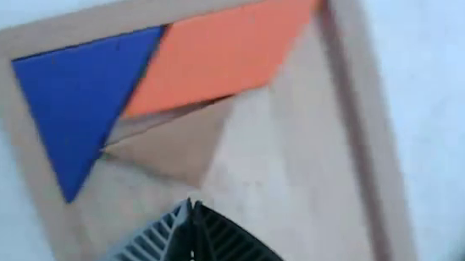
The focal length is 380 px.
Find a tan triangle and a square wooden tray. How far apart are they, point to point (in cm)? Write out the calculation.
Tan triangle: pixel (177, 149), depth ≈ 13.8 cm
Square wooden tray: pixel (320, 196), depth ≈ 14.8 cm
Offset in the image plane ≈ 5.7 cm
Depth offset = 14.8 - 13.8 = 1.0 cm
Total distance = √(offset in the image plane² + depth offset²) = √(5.7² + 1.0²) = 5.8 cm
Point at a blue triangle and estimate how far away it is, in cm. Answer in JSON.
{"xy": [77, 88], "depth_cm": 13.2}
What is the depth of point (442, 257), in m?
0.16
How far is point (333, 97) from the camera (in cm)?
13.8
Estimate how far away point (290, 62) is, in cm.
13.5
